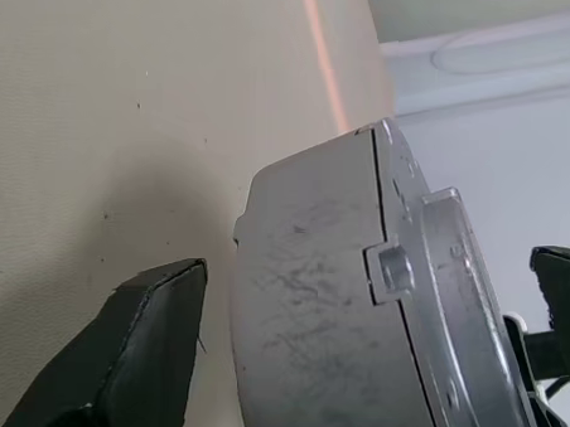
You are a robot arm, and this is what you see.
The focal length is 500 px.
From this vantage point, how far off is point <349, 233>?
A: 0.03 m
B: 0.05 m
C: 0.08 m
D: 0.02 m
C
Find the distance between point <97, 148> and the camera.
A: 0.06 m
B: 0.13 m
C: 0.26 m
B
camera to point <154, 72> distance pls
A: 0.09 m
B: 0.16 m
B
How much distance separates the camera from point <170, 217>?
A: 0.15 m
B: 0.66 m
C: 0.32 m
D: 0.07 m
A
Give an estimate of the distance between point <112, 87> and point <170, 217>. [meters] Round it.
0.04 m
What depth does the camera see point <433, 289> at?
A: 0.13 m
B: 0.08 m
B
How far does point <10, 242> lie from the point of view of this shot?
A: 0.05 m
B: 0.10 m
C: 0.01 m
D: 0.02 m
B
